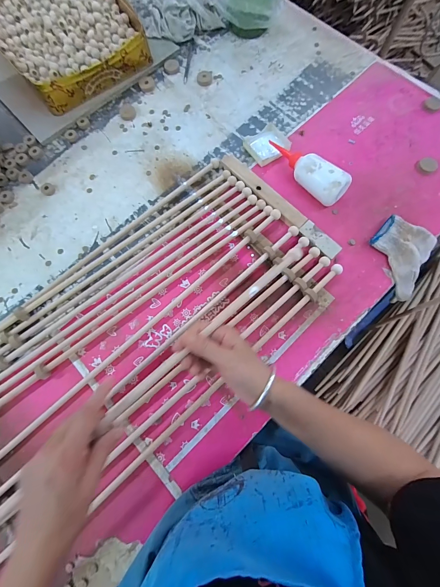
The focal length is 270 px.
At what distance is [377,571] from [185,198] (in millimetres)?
549

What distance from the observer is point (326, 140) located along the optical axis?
558 millimetres

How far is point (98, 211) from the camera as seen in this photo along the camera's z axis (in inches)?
20.76

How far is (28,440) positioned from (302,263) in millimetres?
532

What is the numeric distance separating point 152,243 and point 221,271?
0.469 ft

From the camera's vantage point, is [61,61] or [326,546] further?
[61,61]

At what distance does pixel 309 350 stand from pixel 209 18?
78.3cm

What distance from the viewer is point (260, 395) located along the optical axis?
0.318 meters

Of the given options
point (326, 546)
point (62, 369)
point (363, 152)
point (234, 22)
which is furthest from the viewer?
point (234, 22)

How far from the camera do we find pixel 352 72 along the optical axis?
23.58 inches

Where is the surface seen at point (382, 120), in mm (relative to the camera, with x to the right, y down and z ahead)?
(347, -370, 566)

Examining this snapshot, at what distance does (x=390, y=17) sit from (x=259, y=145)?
3.334 feet

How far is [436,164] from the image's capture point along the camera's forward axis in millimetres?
517

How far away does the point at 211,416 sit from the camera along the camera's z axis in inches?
16.48

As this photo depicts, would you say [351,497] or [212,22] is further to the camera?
[212,22]

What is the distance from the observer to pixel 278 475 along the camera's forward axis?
29.8 centimetres

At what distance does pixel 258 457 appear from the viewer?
0.390 metres

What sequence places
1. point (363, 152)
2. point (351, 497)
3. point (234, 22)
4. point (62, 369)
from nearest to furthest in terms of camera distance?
1. point (351, 497)
2. point (62, 369)
3. point (363, 152)
4. point (234, 22)

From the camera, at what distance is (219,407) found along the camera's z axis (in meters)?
0.421

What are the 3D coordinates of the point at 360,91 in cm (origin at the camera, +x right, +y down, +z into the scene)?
(31.2, -44.7, 58.8)

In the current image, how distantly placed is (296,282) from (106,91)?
0.595 metres

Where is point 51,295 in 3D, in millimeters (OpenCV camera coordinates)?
(-304, 4, 478)

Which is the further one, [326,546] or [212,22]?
[212,22]
